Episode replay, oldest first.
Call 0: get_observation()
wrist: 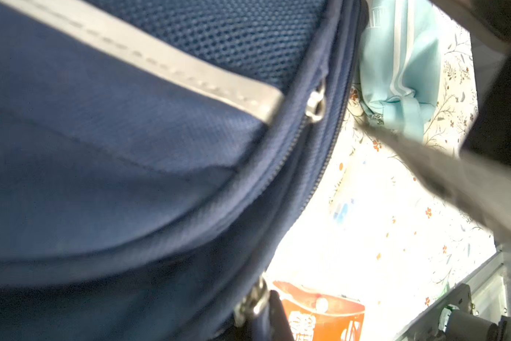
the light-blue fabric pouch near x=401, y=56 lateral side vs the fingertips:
right
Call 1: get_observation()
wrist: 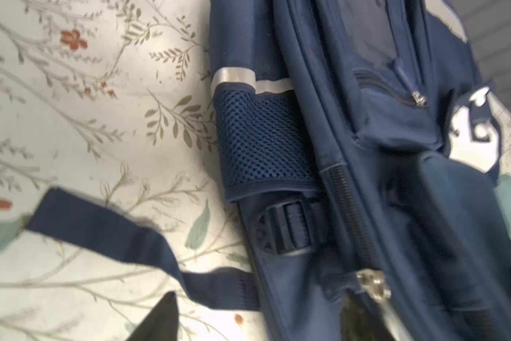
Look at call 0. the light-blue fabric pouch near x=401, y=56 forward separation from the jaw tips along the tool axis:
0.26 m
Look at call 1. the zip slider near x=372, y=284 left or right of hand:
right
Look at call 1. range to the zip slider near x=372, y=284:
0.12 m
